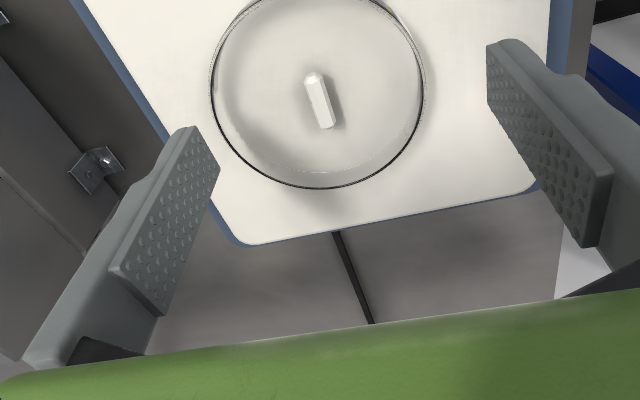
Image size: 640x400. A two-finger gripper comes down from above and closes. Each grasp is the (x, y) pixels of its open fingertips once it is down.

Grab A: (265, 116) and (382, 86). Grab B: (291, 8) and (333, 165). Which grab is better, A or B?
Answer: A

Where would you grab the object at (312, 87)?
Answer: [[285, 105], [356, 88]]

